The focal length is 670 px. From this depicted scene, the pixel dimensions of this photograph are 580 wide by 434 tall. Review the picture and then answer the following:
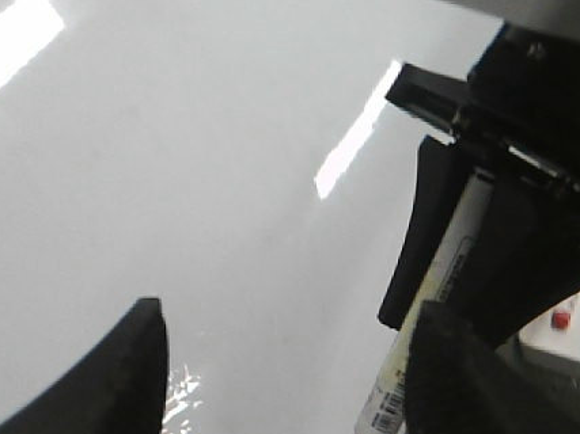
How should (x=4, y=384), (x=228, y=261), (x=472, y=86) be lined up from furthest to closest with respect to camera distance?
(x=228, y=261), (x=4, y=384), (x=472, y=86)

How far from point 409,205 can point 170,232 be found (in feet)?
0.56

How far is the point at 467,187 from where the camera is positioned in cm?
22.8

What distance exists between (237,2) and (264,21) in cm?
2.4

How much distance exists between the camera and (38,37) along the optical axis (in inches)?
16.29

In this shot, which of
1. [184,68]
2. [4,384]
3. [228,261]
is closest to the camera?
[4,384]

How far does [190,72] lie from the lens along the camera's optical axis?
1.462 ft

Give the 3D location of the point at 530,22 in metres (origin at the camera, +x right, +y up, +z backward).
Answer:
(0.057, 0.046, -0.156)

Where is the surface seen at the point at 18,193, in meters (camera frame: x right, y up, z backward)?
(-0.152, 0.014, -0.378)

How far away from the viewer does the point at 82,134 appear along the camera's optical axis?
40.3 cm

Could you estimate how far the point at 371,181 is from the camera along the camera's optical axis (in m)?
0.47

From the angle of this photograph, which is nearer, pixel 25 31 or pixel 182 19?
pixel 25 31

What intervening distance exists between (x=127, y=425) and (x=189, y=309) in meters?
0.30

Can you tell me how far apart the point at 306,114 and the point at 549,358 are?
0.993 ft

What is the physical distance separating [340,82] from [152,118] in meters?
0.14

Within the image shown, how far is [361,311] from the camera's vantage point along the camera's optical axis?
428 mm

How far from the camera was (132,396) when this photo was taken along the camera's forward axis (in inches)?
3.64

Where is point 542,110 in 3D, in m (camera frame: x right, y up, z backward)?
(0.079, 0.033, -0.208)

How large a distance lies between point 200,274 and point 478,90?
8.86 inches

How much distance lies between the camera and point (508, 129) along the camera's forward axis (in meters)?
0.22

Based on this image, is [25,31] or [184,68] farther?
[184,68]

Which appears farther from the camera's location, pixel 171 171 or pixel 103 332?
pixel 171 171

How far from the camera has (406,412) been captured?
0.384 ft
